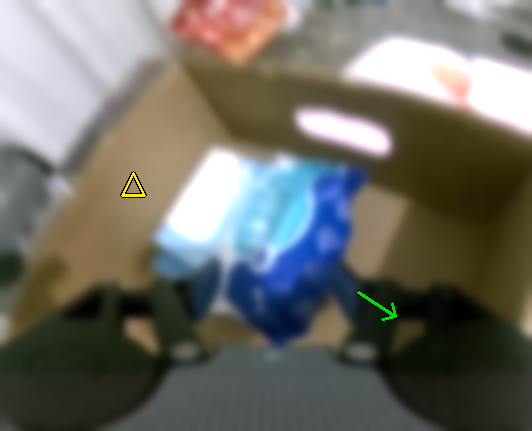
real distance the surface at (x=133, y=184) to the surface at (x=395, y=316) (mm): 223
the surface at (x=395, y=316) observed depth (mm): 74
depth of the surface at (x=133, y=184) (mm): 234
